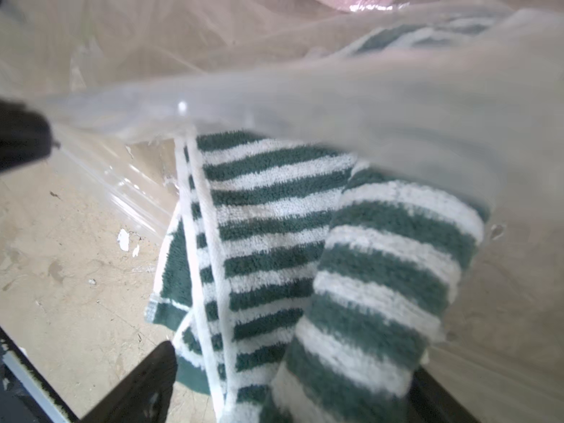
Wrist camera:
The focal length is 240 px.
Please estimate how far the striped towel located at (297, 232) lies ahead of the gripper tips along its pointing axis. [inches]

1.8

Up or down in my own frame, to aim at the striped towel located at (297, 232)?

up

how much do we shift the wrist sideways to center the fingers on the striped towel located at (297, 232)
[inches] Count right as positive.

0.4

